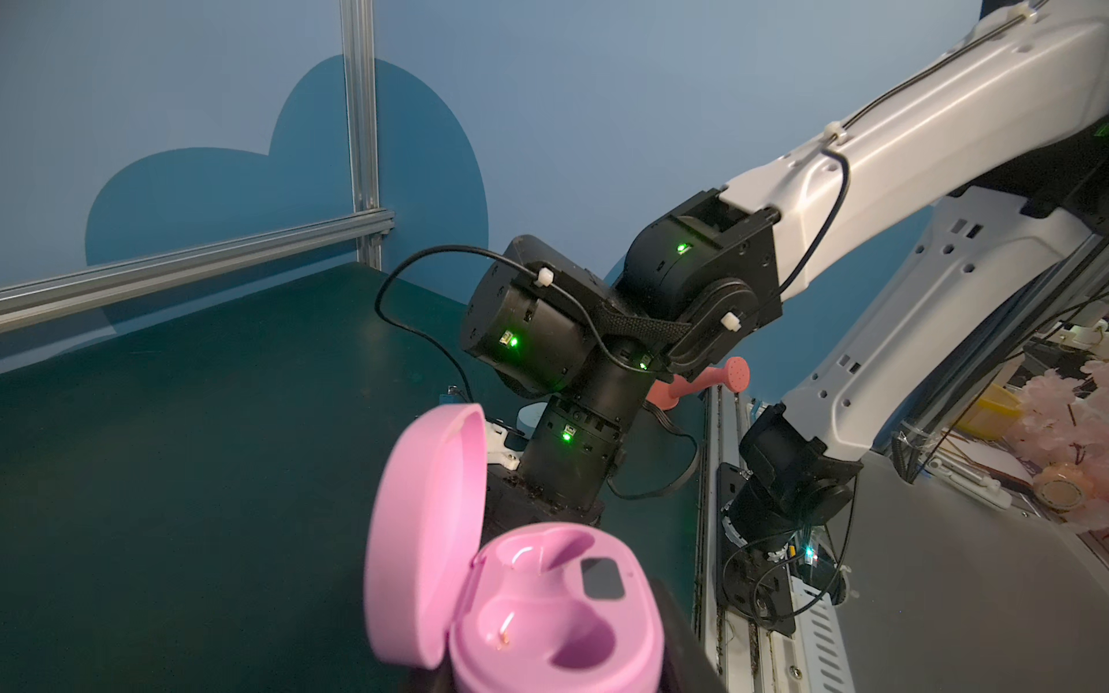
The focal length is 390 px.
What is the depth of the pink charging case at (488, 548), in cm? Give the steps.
True size ~ 5.2 cm
Opposite edges: (367, 548), (629, 548)
Size in pixels = 629 - 367 = 262 px
Distance = focal length * true size / size in pixels = 390 * 5.2 / 262 = 7.7 cm
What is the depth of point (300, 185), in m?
0.60
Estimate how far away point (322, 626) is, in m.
0.28
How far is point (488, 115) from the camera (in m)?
0.59
